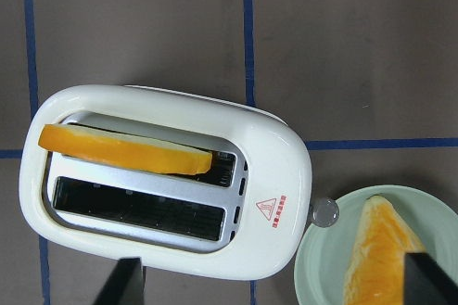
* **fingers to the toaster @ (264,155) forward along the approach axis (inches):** 6.3
